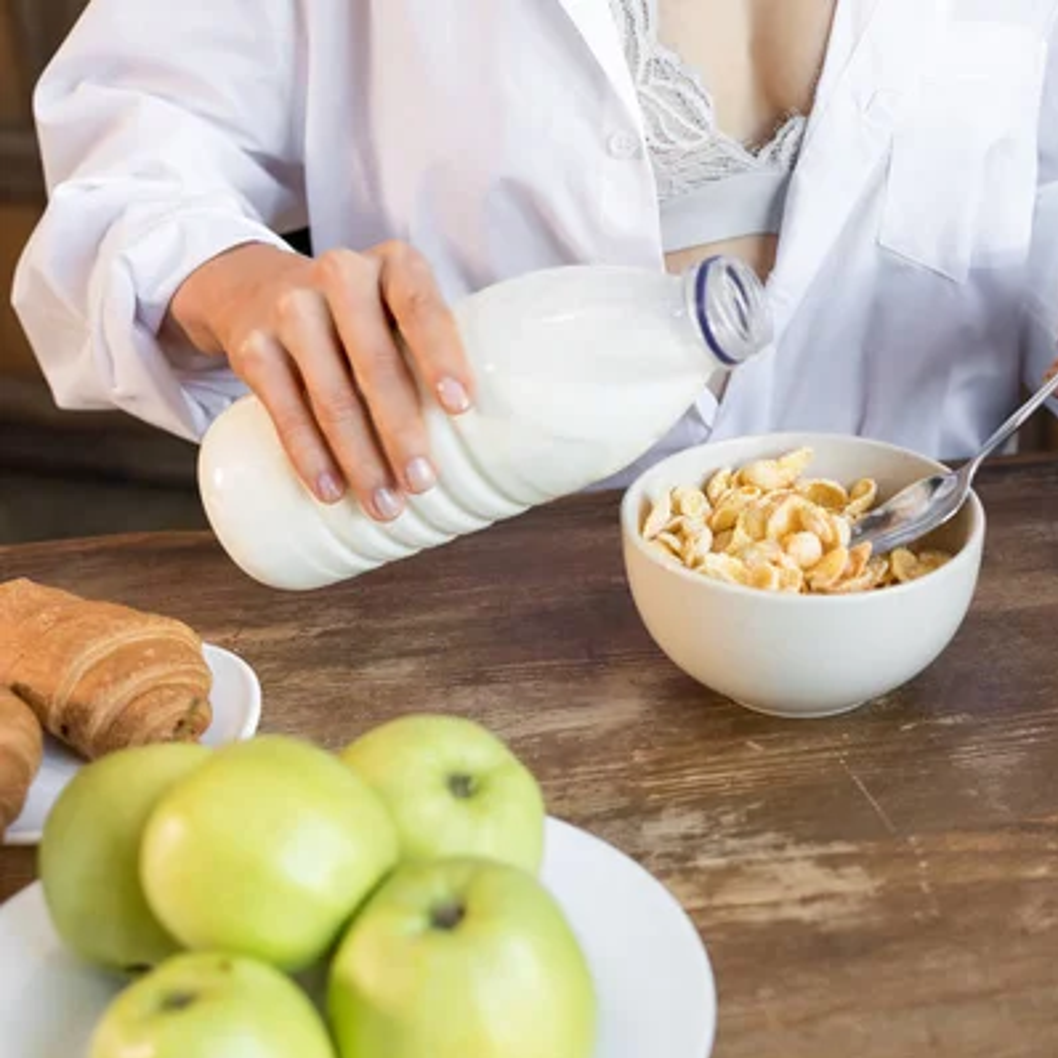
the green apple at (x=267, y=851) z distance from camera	74.5 centimetres
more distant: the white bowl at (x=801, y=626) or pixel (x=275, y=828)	The white bowl at (x=801, y=626)
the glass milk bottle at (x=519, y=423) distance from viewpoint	91.7 centimetres
